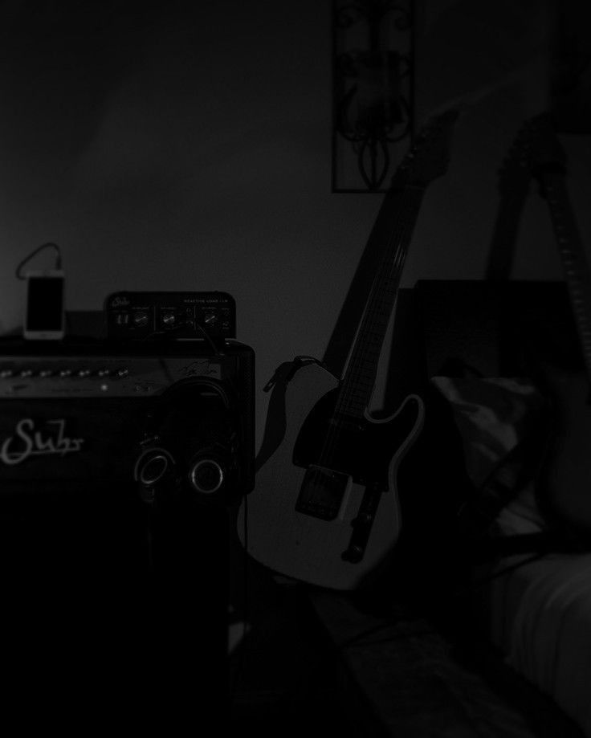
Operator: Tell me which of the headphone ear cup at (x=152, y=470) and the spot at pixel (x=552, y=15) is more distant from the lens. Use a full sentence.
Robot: In this photo, of the headphone ear cup at (x=152, y=470) and the spot at pixel (x=552, y=15), the more distant one is the spot at pixel (x=552, y=15).
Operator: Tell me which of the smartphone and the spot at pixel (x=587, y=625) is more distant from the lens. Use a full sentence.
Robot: In this photo, of the smartphone and the spot at pixel (x=587, y=625), the more distant one is the smartphone.
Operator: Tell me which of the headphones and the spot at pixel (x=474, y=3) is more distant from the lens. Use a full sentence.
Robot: In this photo, of the headphones and the spot at pixel (x=474, y=3), the more distant one is the spot at pixel (x=474, y=3).
